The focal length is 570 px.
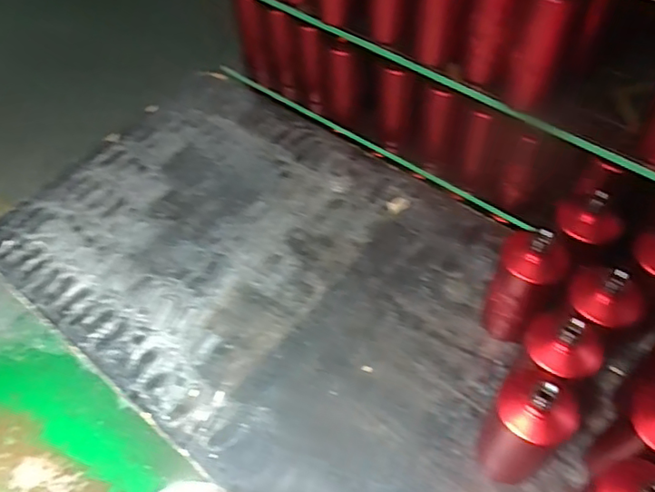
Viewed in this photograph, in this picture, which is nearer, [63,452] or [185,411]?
[185,411]

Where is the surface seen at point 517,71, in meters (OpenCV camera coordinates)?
(0.265, -0.243, 0.789)

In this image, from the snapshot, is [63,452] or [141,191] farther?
[63,452]

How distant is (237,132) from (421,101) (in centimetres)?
38.4

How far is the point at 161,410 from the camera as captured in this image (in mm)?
816

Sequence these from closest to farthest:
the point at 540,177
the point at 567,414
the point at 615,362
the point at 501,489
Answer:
1. the point at 567,414
2. the point at 501,489
3. the point at 615,362
4. the point at 540,177

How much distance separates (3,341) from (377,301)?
3.683 feet

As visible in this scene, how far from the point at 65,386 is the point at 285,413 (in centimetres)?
87.1

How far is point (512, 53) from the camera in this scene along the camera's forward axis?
78.3 centimetres

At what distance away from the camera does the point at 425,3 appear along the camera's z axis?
836 millimetres

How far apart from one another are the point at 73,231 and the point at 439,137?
2.215 feet

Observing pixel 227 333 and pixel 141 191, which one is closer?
pixel 227 333

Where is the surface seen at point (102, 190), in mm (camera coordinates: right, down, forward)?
(-429, -106, 1077)

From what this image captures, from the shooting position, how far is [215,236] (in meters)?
0.989

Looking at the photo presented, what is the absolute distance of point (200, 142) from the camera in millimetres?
1129

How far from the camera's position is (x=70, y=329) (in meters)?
0.901

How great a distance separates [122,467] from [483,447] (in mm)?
919

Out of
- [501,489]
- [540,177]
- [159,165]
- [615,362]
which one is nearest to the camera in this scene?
[501,489]

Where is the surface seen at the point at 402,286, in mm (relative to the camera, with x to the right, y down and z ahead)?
(121, 65, 911)

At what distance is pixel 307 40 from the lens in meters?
1.071

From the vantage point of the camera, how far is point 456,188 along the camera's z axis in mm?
1077

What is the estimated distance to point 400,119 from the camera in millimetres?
1045

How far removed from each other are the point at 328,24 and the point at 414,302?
503 mm
